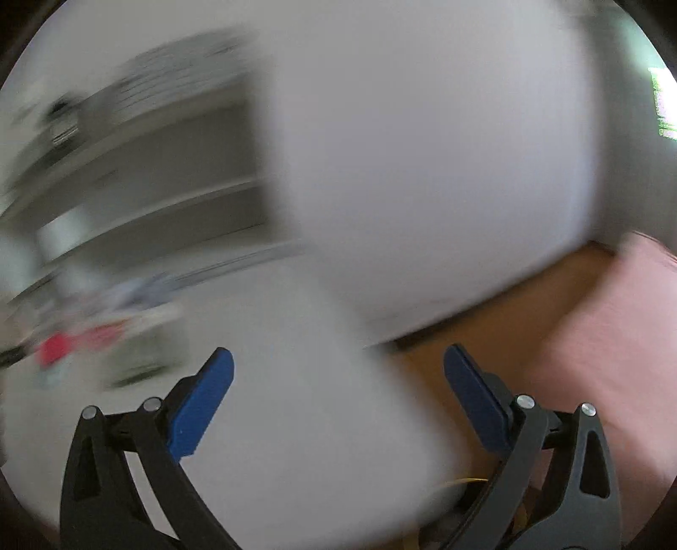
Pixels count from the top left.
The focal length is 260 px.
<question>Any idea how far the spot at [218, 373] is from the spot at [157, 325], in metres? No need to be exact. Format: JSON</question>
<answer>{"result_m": 0.25}</answer>
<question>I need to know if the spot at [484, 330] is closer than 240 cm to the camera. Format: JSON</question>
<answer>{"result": true}</answer>
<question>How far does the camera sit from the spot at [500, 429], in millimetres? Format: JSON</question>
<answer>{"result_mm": 61}</answer>
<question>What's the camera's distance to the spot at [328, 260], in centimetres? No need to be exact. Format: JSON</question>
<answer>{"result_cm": 74}</answer>
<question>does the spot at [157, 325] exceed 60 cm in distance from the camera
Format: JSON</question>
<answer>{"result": false}</answer>
